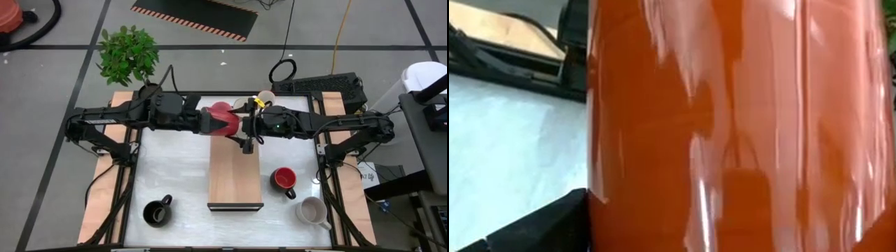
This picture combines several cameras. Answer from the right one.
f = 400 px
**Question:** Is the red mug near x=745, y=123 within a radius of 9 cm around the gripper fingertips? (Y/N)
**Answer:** Y.

